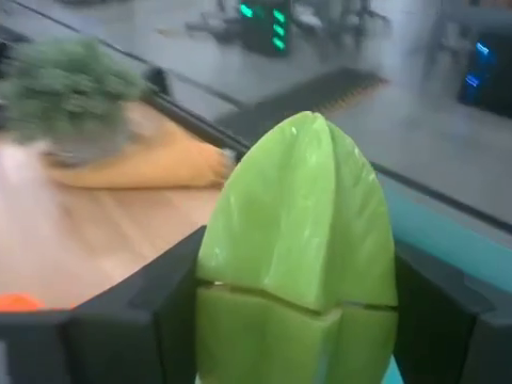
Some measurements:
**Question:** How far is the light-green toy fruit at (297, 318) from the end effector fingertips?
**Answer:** 1.4 in

